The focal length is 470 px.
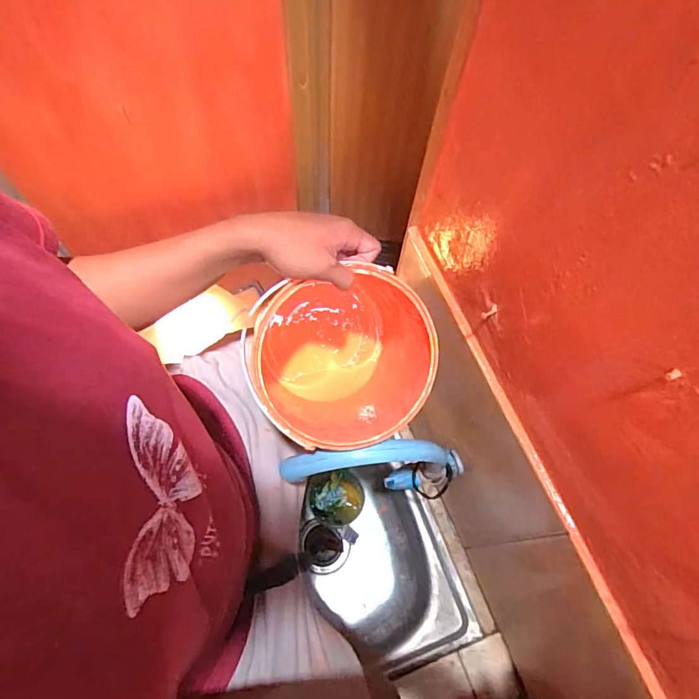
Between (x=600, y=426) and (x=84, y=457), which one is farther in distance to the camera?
(x=600, y=426)

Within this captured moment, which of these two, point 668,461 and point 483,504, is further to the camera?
point 483,504

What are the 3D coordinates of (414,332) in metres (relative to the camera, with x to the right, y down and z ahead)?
(0.073, -0.019, 0.532)

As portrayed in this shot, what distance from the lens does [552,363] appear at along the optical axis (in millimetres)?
424

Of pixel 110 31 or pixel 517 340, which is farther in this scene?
pixel 110 31

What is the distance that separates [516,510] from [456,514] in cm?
10.0

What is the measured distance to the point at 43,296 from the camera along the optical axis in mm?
249

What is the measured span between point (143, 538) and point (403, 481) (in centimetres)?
47.2

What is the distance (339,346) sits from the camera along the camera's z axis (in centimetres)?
62.9

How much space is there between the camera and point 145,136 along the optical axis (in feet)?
3.581

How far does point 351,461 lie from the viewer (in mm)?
494

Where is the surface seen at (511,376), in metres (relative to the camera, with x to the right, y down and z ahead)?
(0.169, 0.028, 0.491)

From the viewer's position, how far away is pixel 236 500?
0.428 metres

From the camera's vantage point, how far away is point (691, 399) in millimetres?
288

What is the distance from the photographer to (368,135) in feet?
3.951

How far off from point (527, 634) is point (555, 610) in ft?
0.198

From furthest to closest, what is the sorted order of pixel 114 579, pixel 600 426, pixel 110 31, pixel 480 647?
1. pixel 110 31
2. pixel 480 647
3. pixel 600 426
4. pixel 114 579

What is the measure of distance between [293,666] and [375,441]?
0.951ft

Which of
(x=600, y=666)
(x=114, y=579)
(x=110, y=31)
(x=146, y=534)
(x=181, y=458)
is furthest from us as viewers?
(x=110, y=31)

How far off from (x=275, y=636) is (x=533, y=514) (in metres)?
0.467

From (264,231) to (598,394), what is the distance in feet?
0.997

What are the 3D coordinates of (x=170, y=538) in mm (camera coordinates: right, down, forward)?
(-111, 118, 293)

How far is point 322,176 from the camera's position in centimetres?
129.5
